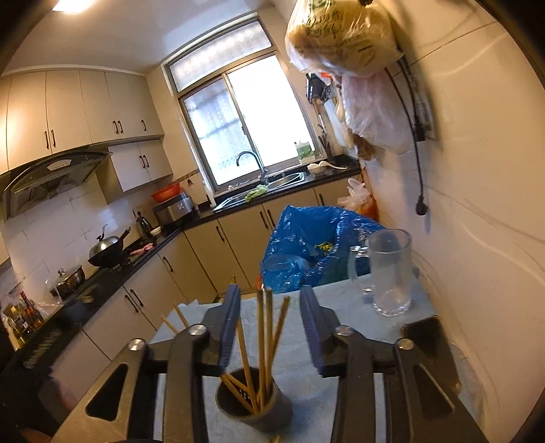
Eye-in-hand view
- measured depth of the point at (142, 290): 111 centimetres
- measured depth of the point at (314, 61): 34 centimetres
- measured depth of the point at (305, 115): 163 centimetres
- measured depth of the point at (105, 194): 140 centimetres
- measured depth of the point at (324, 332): 8 centimetres
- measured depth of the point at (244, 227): 152 centimetres
